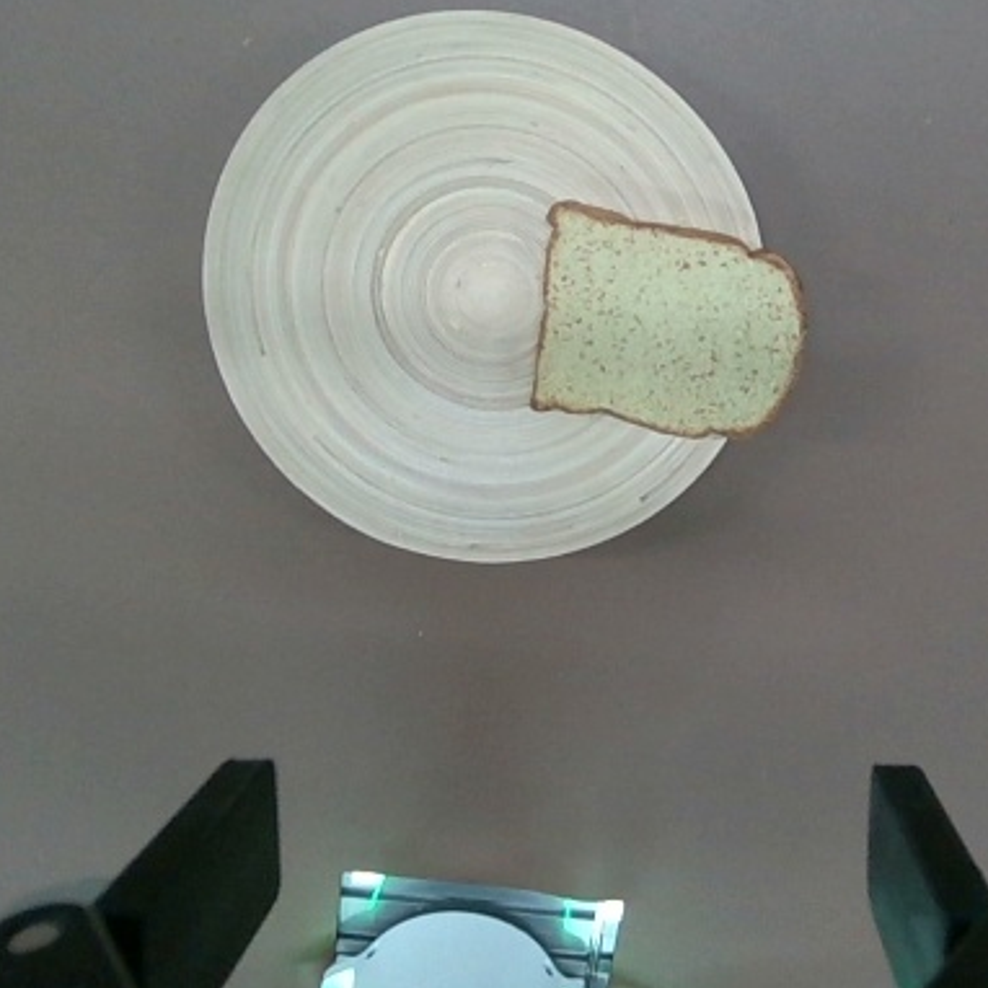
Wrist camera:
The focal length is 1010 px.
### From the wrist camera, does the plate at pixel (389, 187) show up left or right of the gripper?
left

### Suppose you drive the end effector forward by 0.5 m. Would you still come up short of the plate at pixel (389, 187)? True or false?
false

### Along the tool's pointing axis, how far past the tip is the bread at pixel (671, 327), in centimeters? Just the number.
37.4

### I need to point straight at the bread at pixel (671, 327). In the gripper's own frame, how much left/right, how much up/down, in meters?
0.025 to the right; 0.070 up

